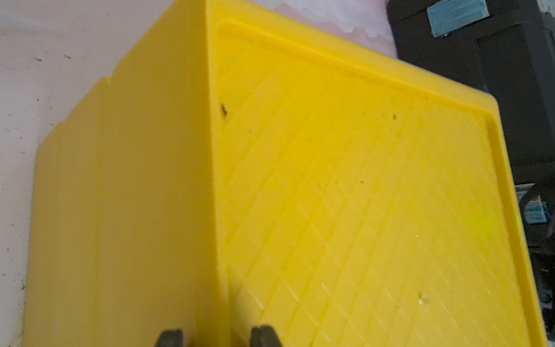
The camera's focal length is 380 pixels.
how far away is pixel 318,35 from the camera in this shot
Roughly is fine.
around 5 in
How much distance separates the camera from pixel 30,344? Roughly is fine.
around 8 in
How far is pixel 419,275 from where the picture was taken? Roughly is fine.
around 6 in
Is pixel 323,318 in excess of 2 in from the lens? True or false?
true
